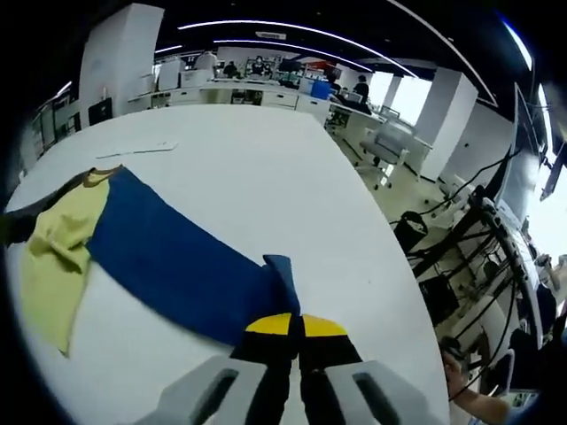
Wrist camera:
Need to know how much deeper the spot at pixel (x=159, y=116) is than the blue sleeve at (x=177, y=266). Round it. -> 0.37 m.
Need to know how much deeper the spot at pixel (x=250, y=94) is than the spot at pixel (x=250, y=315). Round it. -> 3.43 m.
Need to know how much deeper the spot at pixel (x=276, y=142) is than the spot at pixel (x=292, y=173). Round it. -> 0.10 m.
